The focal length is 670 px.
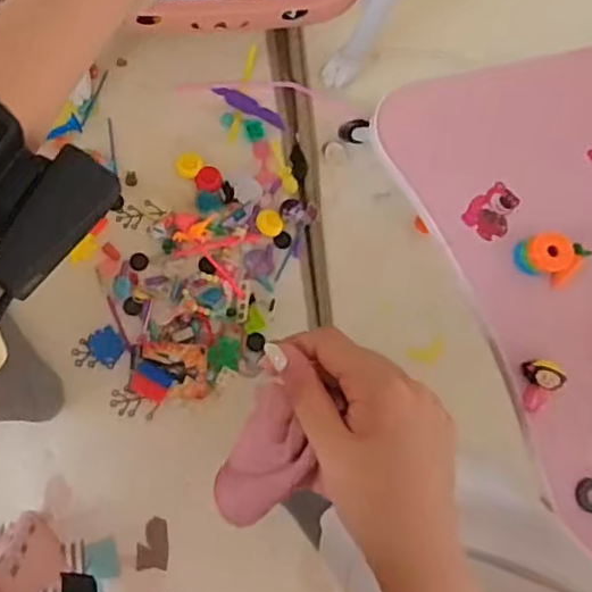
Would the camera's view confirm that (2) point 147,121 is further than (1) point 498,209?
Yes

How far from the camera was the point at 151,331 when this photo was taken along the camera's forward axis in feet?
2.49

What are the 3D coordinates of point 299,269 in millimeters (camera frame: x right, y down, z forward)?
(0, -33, 806)

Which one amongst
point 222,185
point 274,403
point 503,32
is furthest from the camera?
point 503,32

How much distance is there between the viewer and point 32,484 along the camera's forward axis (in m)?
0.72

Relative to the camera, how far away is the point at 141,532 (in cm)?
74.2

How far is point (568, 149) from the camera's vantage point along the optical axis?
0.60m

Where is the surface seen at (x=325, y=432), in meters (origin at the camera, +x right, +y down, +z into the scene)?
(0.011, 0.064, 0.345)

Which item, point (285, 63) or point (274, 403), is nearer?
point (274, 403)

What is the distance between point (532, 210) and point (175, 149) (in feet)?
1.33

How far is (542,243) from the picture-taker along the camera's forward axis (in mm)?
557

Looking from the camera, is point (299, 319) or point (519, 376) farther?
point (299, 319)

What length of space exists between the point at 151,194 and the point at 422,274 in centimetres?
33.2

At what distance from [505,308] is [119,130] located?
47.7 centimetres

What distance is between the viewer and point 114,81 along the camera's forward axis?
78.8cm

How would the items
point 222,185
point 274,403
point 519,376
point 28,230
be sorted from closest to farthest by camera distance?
point 28,230 < point 274,403 < point 519,376 < point 222,185

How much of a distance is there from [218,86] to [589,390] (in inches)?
19.90

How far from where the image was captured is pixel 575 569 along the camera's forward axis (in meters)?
0.49

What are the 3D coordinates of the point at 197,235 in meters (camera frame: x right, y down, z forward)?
(-0.117, -0.071, 0.774)

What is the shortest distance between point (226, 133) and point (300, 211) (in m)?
0.13

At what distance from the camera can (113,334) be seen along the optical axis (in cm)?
75.4

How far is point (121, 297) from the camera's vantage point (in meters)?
0.76

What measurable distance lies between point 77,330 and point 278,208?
10.78 inches
